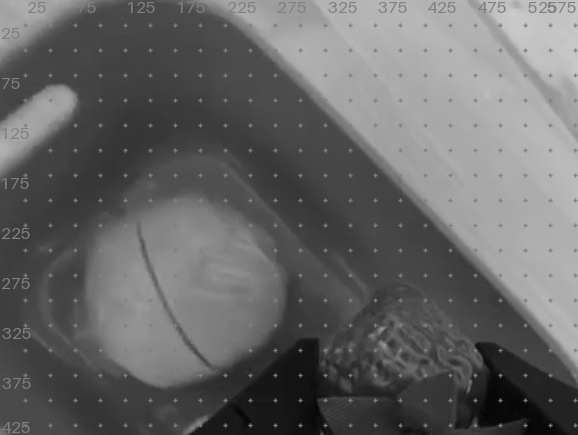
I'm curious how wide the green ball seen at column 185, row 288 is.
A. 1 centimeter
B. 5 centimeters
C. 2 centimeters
B
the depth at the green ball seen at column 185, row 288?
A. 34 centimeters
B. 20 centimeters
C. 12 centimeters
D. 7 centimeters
C
